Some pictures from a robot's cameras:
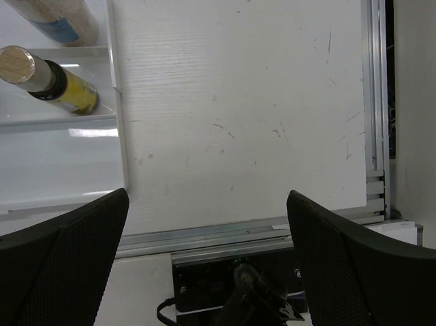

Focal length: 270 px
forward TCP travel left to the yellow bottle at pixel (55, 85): 12 centimetres.
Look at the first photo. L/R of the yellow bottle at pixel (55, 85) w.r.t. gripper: Left.
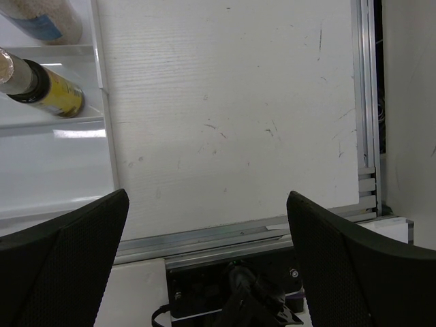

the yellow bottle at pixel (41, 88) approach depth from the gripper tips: 11 centimetres.
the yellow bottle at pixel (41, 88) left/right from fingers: Left: 14 centimetres.
